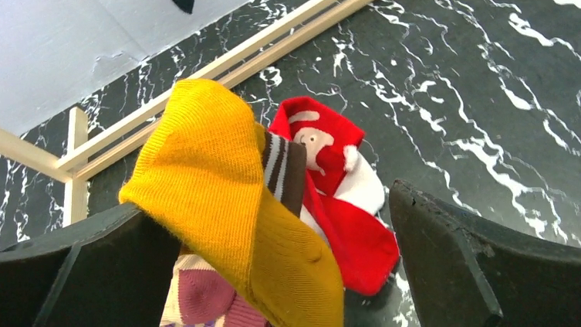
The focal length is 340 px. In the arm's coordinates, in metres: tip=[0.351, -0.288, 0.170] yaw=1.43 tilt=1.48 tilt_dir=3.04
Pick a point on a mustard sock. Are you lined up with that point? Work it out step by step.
Mustard sock: pixel (197, 187)
Going straight down, the gripper lands at: (288, 184)
Error right in the image ≈ -0.012 m
Error up in the image ≈ -0.022 m
Image right, in the arm's axes = (cos(yaw), sin(yaw)) = (cos(1.43), sin(1.43)) = (0.140, 0.990)
Image up, in the arm's axes = (-sin(yaw), cos(yaw)) = (-0.990, 0.140)
Move = error right × image right + error up × image up = -0.012 × (0.140, 0.990) + (-0.022) × (-0.990, 0.140) = (0.020, -0.015) m
Goal = tip + move = (0.351, -0.288) + (0.020, -0.015) = (0.371, -0.303) m
Distance to move = √(0.020² + (-0.015)²) = 0.025 m
Lined up (within 0.02 m)? 0.025 ≥ 0.02, so no
